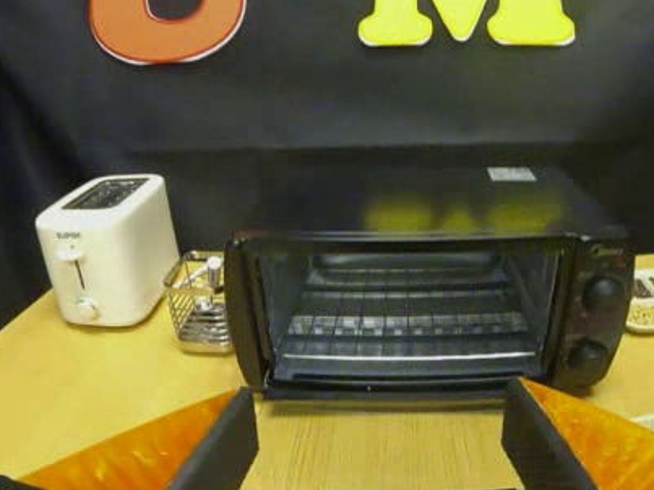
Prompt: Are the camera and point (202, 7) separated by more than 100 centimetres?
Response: no

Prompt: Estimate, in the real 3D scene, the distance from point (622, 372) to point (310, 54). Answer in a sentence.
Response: Point (622, 372) and point (310, 54) sit about 61 centimetres from each other.

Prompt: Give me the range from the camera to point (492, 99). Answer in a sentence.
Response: In this image, the depth of point (492, 99) is roughly 69 centimetres.

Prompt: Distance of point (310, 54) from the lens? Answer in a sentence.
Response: Point (310, 54) appears at a camera distance of 70 centimetres.

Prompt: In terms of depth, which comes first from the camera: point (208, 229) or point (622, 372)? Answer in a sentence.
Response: Comparing point (208, 229) with point (622, 372), the nearer to the camera is point (622, 372).

